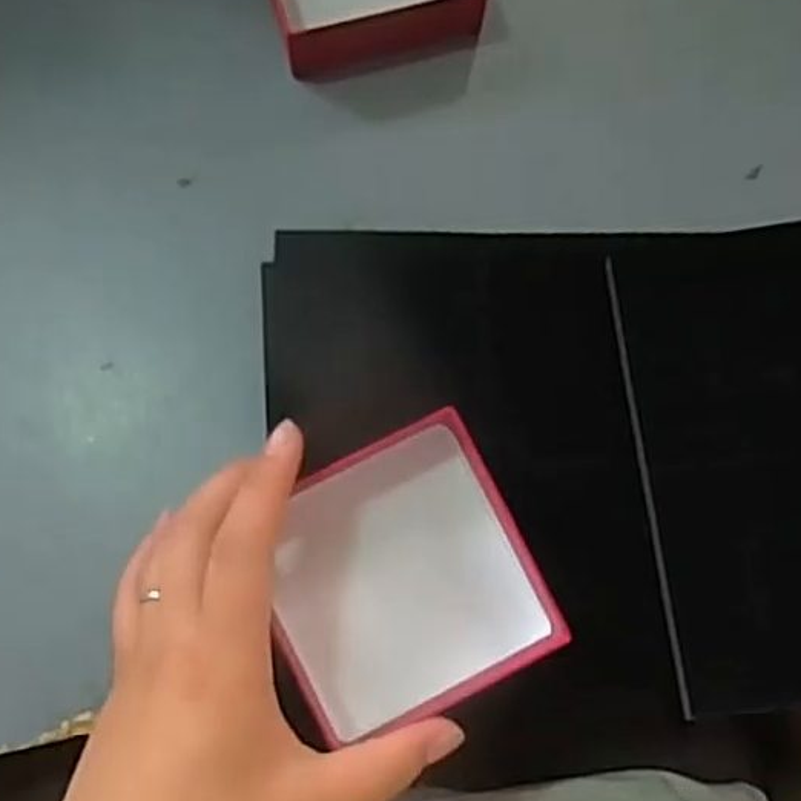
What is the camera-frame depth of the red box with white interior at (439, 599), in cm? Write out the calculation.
Edge pixels: (336, 461), (456, 705)
Physical span across the line of sight ≈ 9.4 cm
Span in the image = √((456 − 336)² + (705 − 461)²) = 272 px
Focal length ≈ 950 px
Depth = focal length × physical span ÷ span in the image = 950 × 9.4 ÷ 272 = 32.8 cm
